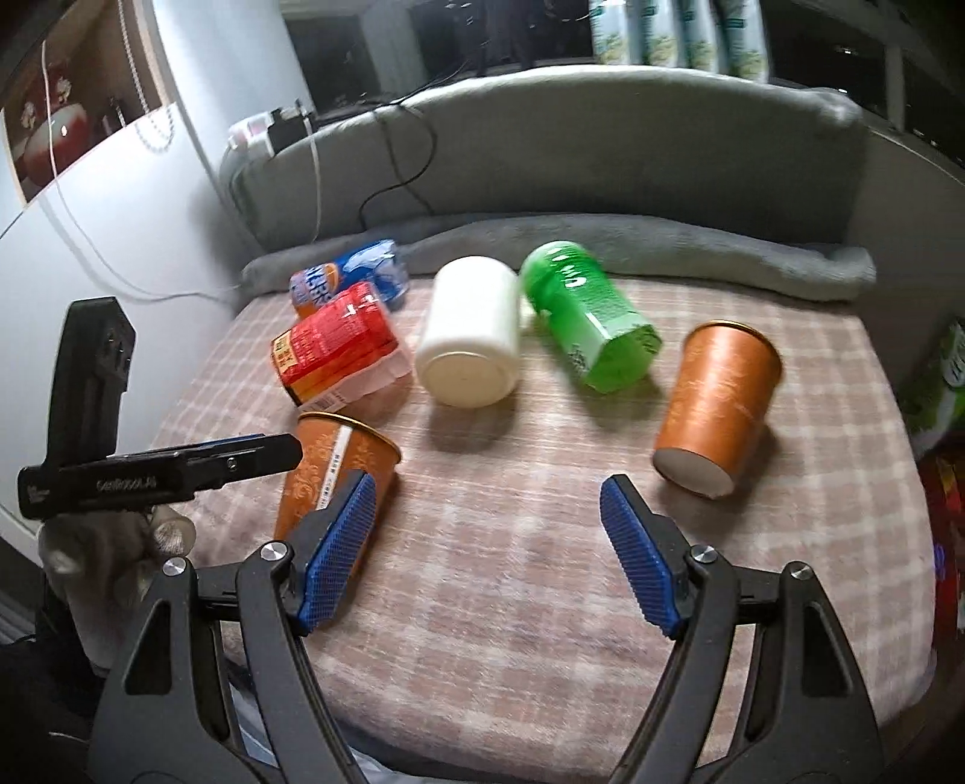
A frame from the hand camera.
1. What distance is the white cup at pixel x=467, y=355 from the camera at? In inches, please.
The white cup at pixel x=467, y=355 sits about 9 inches away.
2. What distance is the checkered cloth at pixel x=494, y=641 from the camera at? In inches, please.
The checkered cloth at pixel x=494, y=641 sits about 6 inches away.
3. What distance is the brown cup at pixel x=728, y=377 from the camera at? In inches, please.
The brown cup at pixel x=728, y=377 sits about 7 inches away.
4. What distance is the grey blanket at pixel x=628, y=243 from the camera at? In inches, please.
The grey blanket at pixel x=628, y=243 sits about 12 inches away.
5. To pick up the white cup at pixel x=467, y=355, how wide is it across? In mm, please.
Probably around 64 millimeters.
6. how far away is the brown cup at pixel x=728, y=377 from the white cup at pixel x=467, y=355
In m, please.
0.15 meters
